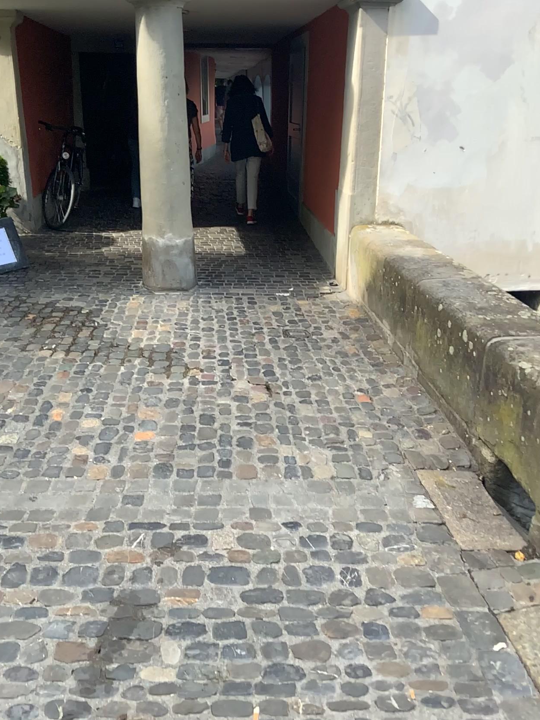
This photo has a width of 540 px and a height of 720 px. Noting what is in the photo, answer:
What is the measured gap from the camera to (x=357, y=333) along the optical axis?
4813 mm

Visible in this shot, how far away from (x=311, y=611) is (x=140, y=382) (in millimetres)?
2015

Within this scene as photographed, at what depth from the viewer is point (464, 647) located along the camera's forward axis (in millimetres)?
2144

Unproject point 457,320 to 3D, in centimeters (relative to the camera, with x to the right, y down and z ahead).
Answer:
(92, -20, 340)

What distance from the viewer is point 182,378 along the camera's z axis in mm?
3981

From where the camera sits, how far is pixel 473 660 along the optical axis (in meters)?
2.09

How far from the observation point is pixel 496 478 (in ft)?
10.8

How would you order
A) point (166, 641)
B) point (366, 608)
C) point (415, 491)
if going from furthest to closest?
point (415, 491), point (366, 608), point (166, 641)

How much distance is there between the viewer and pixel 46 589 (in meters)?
2.27

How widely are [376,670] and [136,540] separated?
99 cm

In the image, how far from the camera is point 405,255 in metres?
4.66

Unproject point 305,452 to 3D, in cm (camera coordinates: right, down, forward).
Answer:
(17, 44, 325)

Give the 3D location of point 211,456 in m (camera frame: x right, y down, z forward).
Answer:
(-0.27, 0.44, 3.18)

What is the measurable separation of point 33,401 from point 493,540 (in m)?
2.38

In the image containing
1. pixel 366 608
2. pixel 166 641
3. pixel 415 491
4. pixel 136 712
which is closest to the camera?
pixel 136 712

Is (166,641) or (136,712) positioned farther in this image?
(166,641)

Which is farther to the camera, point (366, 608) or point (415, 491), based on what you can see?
point (415, 491)

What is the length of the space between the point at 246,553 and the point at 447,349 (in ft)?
5.19

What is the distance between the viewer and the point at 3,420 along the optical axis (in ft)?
11.3

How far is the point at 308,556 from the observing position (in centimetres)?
251

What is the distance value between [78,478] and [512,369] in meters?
1.87

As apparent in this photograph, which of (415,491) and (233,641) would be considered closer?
(233,641)

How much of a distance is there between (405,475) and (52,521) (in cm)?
152
